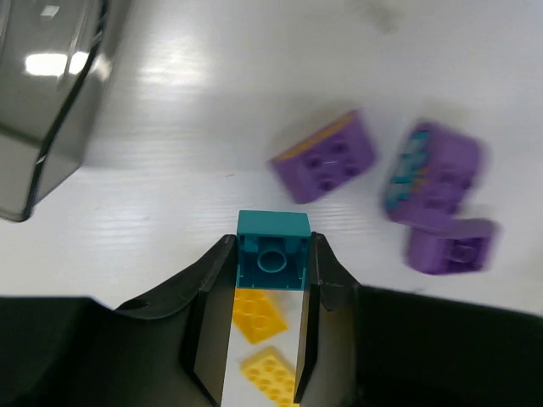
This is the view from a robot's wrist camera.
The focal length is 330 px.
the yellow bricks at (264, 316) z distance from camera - 0.228 m
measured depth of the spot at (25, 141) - 0.184 m
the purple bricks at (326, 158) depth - 0.188 m
